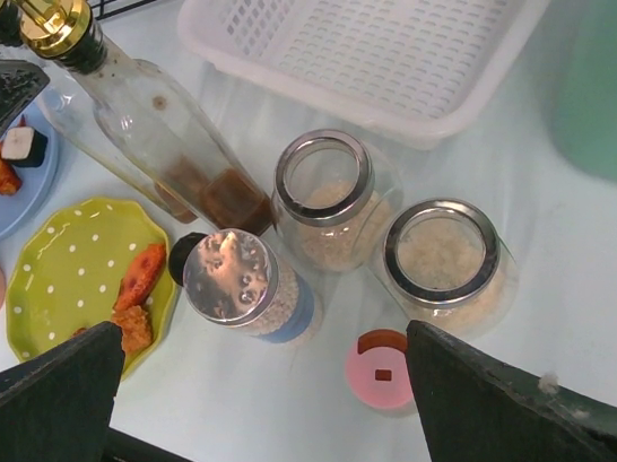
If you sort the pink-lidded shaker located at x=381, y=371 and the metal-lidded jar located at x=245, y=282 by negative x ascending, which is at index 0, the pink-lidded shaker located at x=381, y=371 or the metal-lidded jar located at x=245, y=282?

the pink-lidded shaker

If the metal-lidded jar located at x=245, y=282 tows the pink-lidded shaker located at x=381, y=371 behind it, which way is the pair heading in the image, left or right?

left

